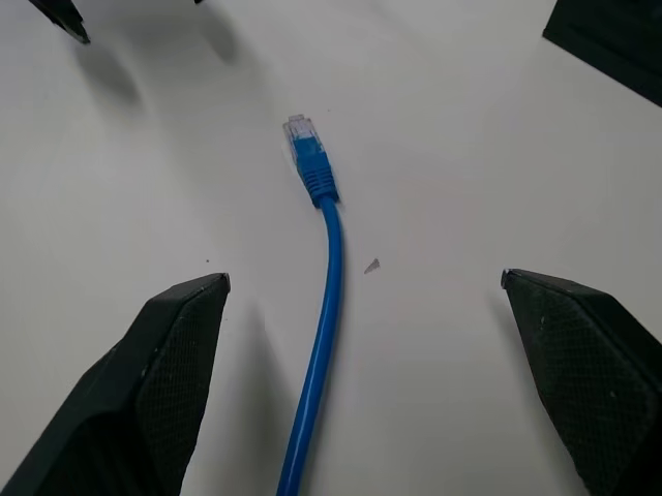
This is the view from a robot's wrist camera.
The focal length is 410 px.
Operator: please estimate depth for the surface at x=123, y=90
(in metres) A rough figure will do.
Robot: Somewhere near 0.19 metres.
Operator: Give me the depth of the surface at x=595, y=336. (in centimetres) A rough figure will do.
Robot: Roughly 7 centimetres.
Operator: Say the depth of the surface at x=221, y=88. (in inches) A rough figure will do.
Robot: I'd say 7 inches.
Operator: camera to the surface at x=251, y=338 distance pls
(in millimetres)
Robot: I'd estimate 120 millimetres.
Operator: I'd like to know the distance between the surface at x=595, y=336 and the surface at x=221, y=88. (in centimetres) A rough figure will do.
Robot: Estimated: 18 centimetres.
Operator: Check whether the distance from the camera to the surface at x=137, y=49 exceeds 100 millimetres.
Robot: yes
